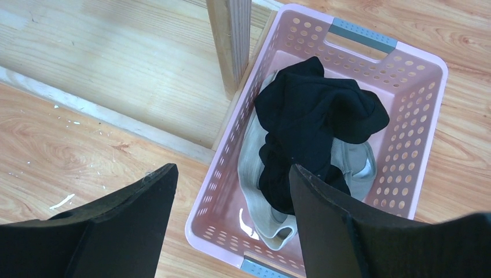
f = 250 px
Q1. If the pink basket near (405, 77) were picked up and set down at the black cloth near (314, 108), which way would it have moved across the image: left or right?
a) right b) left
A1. b

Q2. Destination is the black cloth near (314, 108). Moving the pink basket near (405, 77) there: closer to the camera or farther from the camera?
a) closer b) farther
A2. a

